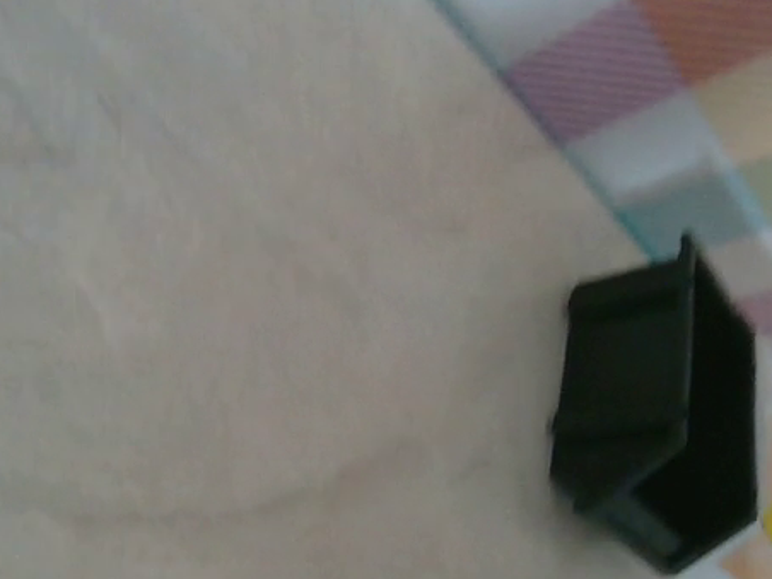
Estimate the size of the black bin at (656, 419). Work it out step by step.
Physical span ~ 18.5 cm
Opposite edges: (653, 265), (653, 564)
Apparent span = 564 - 265 = 299 px
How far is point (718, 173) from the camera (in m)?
0.50
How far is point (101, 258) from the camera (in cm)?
23.2
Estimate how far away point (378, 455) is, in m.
0.31
